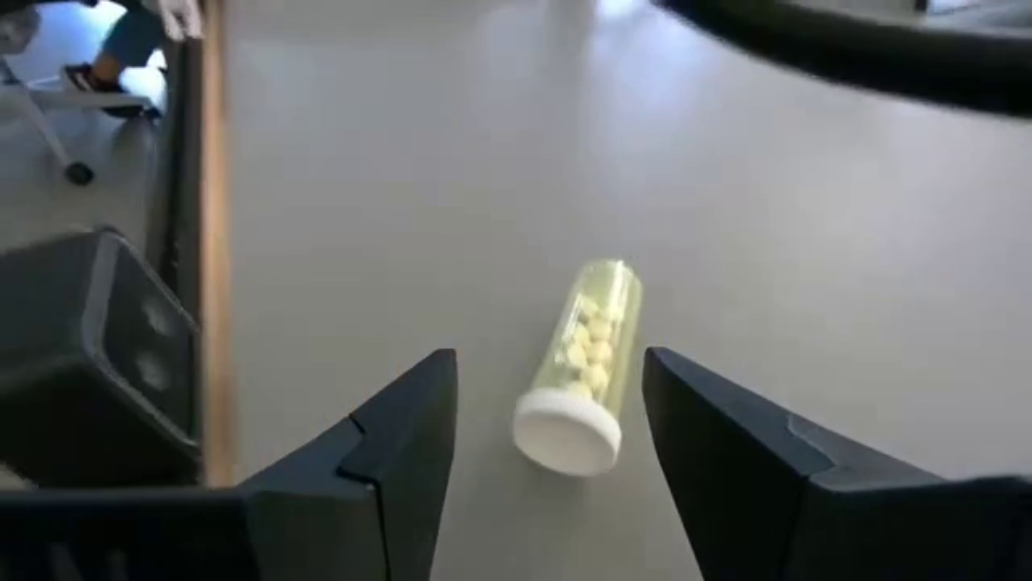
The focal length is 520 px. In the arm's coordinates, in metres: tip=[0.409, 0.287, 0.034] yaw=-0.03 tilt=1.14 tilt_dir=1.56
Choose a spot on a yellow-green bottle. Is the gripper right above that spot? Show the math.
Yellow-green bottle: at (582, 370)
Where the gripper would land: (556, 432)
Error right in the image ≈ 0.007 m
Error up in the image ≈ 0.017 m
Image right, in the arm's axes = (cos(yaw), sin(yaw)) = (cos(-0.03), sin(-0.03)) = (1.000, -0.030)
Image up, in the arm's axes = (-sin(yaw), cos(yaw)) = (0.030, 1.000)
Move = error right · image right + error up · image up = 0.007 · (1.000, -0.030) + 0.017 · (0.030, 1.000) = (0.008, 0.017) m
Target = tip + move = (0.409, 0.287) + (0.008, 0.017) = (0.417, 0.304) m
Distance to move = √(0.008² + 0.017²) = 0.019 m
Lined up (within 0.02 m)? 0.019 < 0.02, so yes
